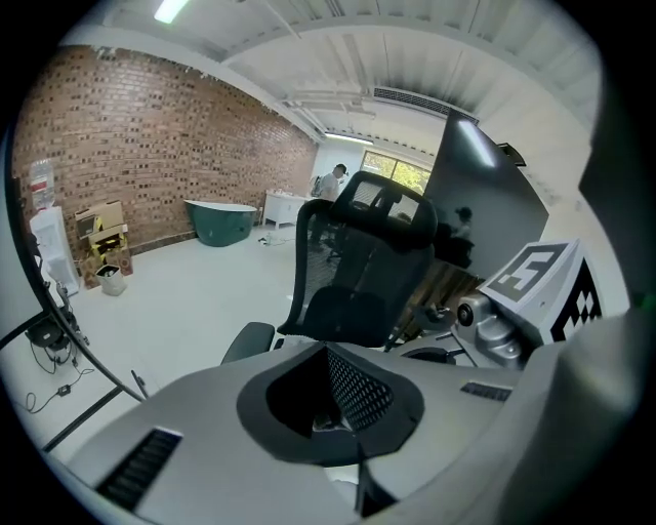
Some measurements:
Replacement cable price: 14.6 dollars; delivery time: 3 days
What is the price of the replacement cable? The replacement cable costs 14.6 dollars.
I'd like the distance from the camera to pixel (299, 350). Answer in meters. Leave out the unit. 0.09
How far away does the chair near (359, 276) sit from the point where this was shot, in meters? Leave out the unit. 0.50
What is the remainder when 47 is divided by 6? The remainder is 5
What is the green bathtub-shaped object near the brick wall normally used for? A bathtub is normally used for bathing in.
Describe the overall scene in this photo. This is a fisheye view of a bright room with a pale floor, a white ceiling and a brick wall on the left. A black mesh office chair stands in the middle, with a green tub and cardboard boxes by the brick wall and a person near a window at the back. A large dark screen and a white box with black patterns are on the right, and grey gripper parts fill the foreground.
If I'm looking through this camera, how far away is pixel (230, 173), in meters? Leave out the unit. 2.11
